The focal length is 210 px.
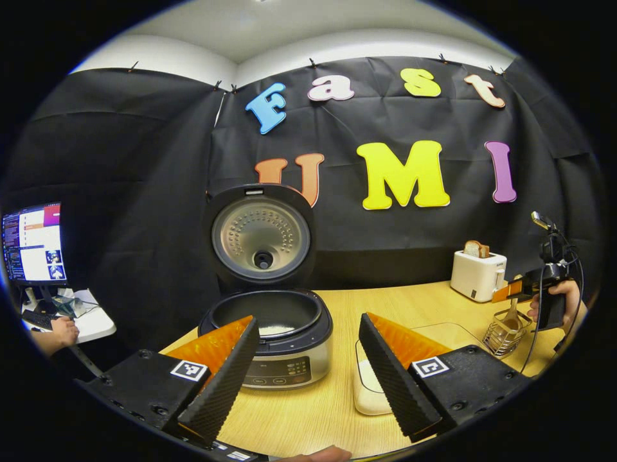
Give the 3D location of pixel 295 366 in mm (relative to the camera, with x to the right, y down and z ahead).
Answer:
(-17, 195, 203)

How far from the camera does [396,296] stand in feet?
2.069

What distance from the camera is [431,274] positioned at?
26.96 inches

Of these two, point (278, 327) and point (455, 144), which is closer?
point (278, 327)

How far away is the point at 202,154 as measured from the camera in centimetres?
88.8

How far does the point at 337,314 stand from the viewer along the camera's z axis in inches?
21.79

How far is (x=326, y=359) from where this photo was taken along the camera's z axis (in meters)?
0.235

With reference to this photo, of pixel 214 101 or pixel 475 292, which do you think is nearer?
pixel 475 292

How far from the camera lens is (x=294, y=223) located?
37.2 cm

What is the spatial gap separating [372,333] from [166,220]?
958mm

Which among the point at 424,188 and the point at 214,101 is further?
the point at 214,101

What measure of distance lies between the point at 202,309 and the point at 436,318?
40.55 inches

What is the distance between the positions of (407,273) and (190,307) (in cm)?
101.8

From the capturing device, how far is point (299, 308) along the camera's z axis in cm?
37.8

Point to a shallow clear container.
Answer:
[373,385]

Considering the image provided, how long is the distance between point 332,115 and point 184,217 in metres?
0.851

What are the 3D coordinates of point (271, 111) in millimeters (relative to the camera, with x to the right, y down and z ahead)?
(-186, -678, 841)

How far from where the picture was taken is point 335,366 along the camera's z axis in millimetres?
303
